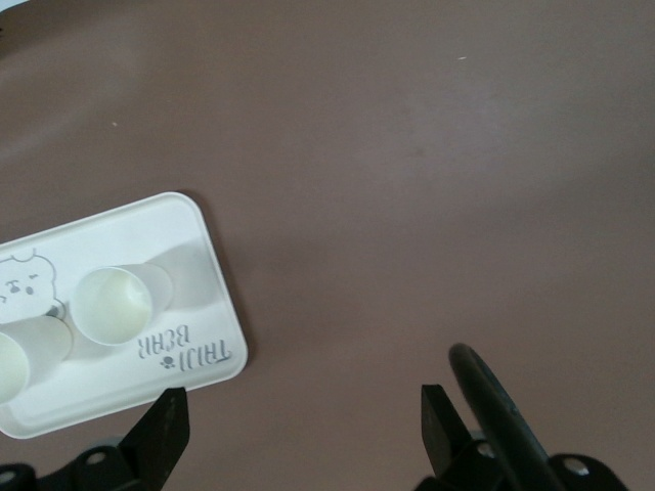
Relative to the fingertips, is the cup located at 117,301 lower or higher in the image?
Higher.
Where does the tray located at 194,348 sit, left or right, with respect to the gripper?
Left.
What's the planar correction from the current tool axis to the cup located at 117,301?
Left by 21.7 cm and down by 2.9 cm.
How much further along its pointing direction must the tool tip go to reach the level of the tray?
About 28.5 cm.
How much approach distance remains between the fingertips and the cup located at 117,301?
About 26.2 cm.
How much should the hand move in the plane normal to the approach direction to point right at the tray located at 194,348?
Left by 14.2 cm and down by 9.0 cm.
